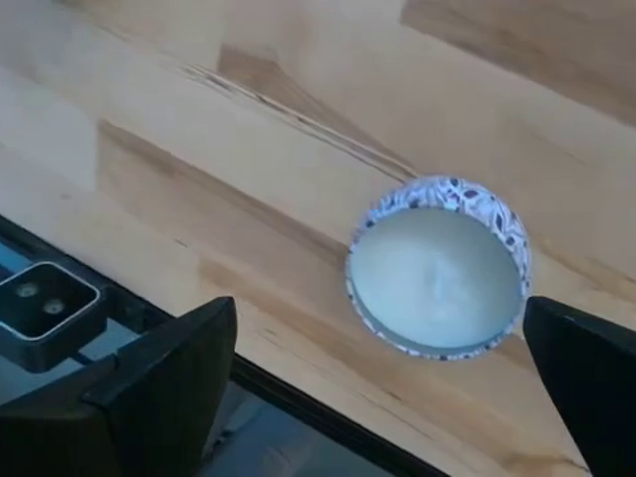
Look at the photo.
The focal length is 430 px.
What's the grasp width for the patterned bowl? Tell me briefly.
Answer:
The physical width of the patterned bowl comes out to 59 mm.
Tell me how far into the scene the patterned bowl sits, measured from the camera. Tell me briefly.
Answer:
From where the picture was taken, the patterned bowl is about 147 mm away.
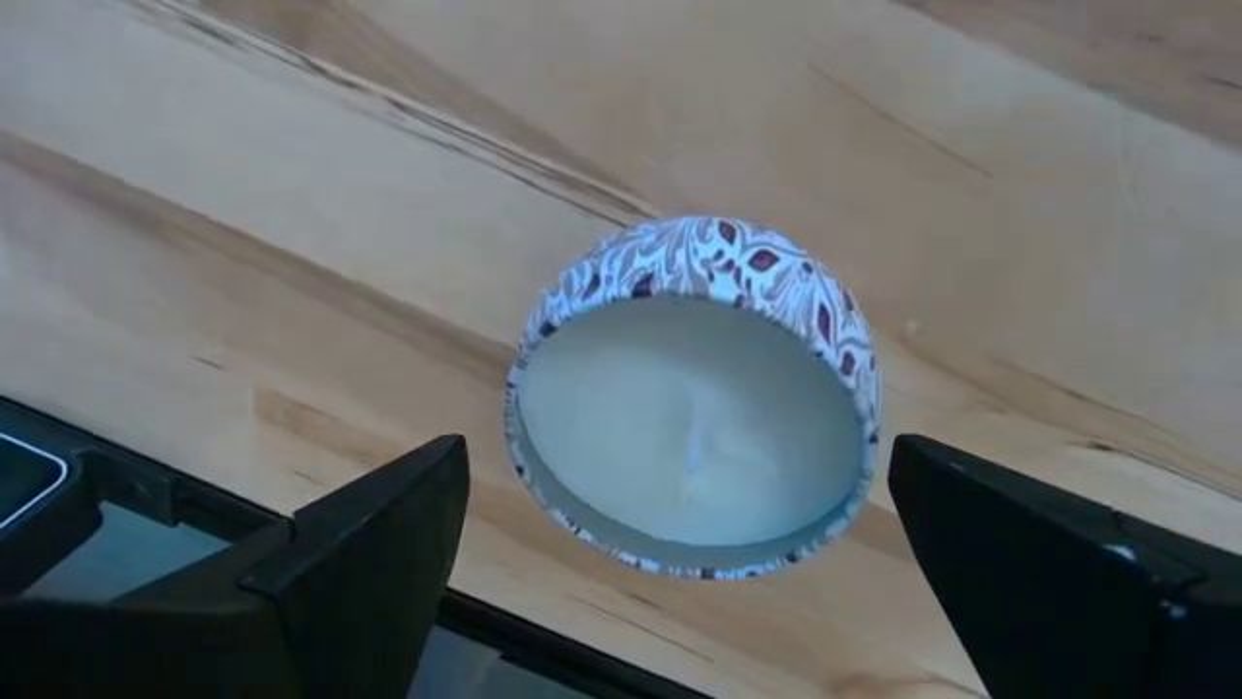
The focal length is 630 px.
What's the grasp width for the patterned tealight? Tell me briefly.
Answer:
The physical width of the patterned tealight comes out to 58 mm.
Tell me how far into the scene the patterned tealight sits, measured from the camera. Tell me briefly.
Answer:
From where the picture was taken, the patterned tealight is about 110 mm away.
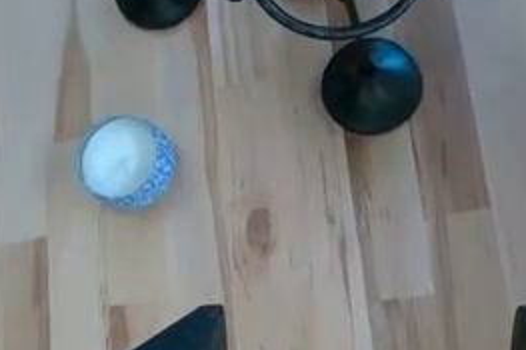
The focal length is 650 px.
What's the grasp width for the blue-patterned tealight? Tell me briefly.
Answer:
The physical width of the blue-patterned tealight comes out to 64 mm.
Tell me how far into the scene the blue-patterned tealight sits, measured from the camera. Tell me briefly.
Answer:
From where the picture was taken, the blue-patterned tealight is about 435 mm away.
